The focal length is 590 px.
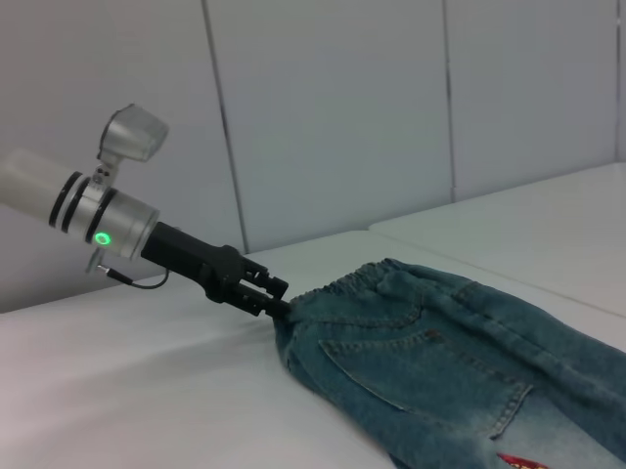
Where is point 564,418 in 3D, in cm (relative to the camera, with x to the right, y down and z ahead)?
(16.0, 11.9, 39.0)

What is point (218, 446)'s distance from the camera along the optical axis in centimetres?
42.2

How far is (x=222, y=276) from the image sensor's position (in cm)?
55.6

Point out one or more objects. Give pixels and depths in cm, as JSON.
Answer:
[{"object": "ruched waistband", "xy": [377, 277], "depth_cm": 62.3}]

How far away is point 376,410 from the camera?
1.341ft

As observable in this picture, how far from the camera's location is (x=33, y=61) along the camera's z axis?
740 millimetres

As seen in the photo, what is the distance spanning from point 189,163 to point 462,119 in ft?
1.532

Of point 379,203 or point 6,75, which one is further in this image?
point 379,203

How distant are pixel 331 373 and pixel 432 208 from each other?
24.02 inches

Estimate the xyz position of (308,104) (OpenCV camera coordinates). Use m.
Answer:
(-0.016, -0.200, 0.892)

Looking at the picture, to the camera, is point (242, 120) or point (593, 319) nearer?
point (593, 319)

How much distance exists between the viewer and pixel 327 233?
954 millimetres

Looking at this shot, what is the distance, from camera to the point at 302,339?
0.519 m

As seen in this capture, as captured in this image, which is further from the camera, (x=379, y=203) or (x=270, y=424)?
(x=379, y=203)

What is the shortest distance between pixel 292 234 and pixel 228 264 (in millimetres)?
369

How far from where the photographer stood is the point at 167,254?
1.792ft

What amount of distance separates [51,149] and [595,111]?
938 mm

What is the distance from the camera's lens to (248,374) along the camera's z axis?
520 mm
